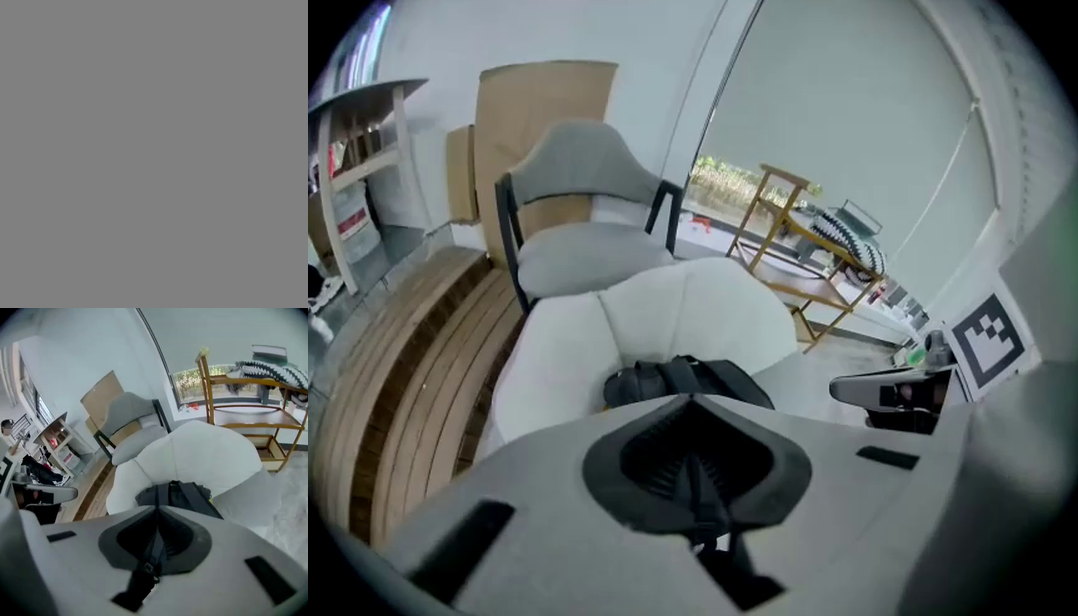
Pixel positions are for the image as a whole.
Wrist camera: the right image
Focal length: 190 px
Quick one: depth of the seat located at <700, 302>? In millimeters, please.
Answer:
550 millimeters.
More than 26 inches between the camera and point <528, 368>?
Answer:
Nope.
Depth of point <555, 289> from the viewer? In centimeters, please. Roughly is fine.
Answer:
36 centimeters.
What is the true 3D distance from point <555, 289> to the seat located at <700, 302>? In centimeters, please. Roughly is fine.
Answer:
38 centimeters.
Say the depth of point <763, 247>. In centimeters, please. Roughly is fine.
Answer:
56 centimeters.
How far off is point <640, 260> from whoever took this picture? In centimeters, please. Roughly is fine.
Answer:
49 centimeters.
